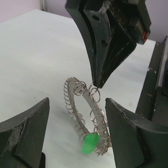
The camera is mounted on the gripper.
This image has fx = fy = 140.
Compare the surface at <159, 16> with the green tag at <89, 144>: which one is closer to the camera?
the green tag at <89, 144>
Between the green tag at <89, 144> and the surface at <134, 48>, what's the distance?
16.3 cm
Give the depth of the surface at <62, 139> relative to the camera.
28.9 cm
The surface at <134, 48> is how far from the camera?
19.0 cm
